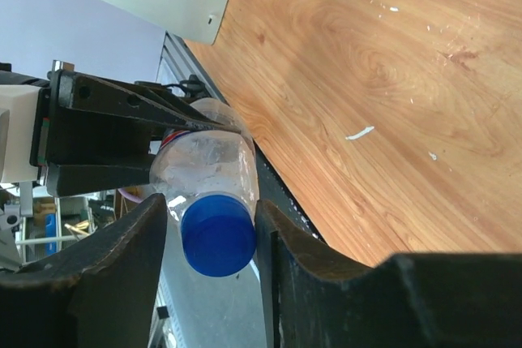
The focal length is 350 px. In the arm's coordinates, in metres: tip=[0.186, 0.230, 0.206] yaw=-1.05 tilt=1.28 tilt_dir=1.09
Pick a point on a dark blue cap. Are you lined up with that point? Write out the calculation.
Dark blue cap: at (218, 231)
Going straight down, the gripper lands at: (457, 192)
Error right in the image ≈ 0.018 m, ignoring height (the point only appears left of the landing spot because of the viewpoint)
Error up in the image ≈ -0.010 m
Image right, in the arm's axes = (cos(yaw), sin(yaw)) = (cos(-1.05), sin(-1.05)) = (0.498, -0.867)
Image up, in the arm's axes = (-sin(yaw), cos(yaw)) = (0.867, 0.498)
Move = error right × image right + error up × image up = 0.018 × (0.498, -0.867) + (-0.010) × (0.867, 0.498) = (0.000, -0.021) m
New position = tip + move = (0.186, 0.230) + (0.000, -0.021) = (0.186, 0.209) m
Length of the move = √(0.000² + (-0.021)²) = 0.021 m
Lined up (within 0.02 m)? 0.021 ≥ 0.02, so no
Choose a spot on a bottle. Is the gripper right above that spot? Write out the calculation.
Bottle: at (204, 176)
Going straight down, the gripper lands at: (457, 192)
Error right in the image ≈ -0.026 m
Error up in the image ≈ 0.011 m
Image right, in the arm's axes = (cos(yaw), sin(yaw)) = (cos(-1.05), sin(-1.05)) = (0.498, -0.867)
Image up, in the arm's axes = (-sin(yaw), cos(yaw)) = (0.867, 0.498)
Move = error right × image right + error up × image up = -0.026 × (0.498, -0.867) + 0.011 × (0.867, 0.498) = (-0.003, 0.028) m
New position = tip + move = (0.186, 0.230) + (-0.003, 0.028) = (0.183, 0.258) m
Length of the move = √((-0.003)² + 0.028²) = 0.028 m
Lined up (within 0.02 m)? 0.028 ≥ 0.02, so no
